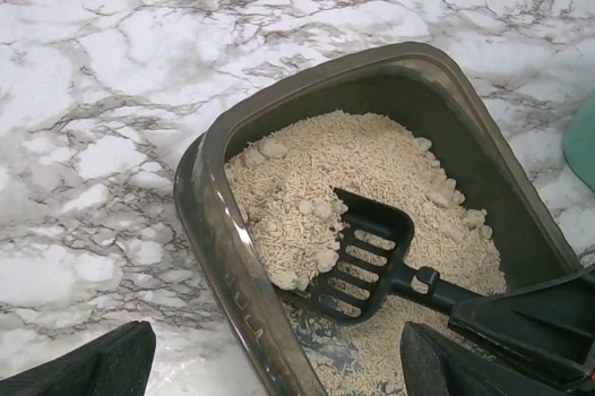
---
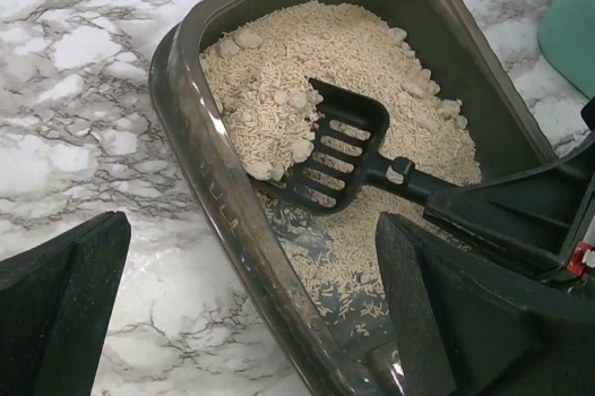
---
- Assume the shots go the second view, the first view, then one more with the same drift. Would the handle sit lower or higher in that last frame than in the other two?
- Lower.
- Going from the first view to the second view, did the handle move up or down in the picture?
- Up.
